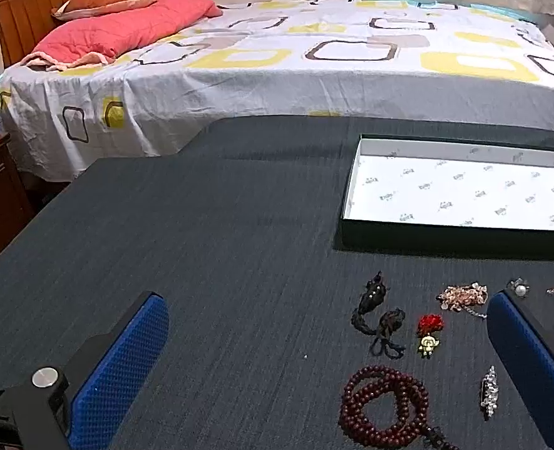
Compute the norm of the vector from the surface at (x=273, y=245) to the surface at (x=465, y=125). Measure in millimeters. 459 mm
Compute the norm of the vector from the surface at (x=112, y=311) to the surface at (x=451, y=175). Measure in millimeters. 457 mm
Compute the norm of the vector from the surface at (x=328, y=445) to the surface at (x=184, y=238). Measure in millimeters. 289 mm
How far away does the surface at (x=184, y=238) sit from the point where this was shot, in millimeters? 451 mm
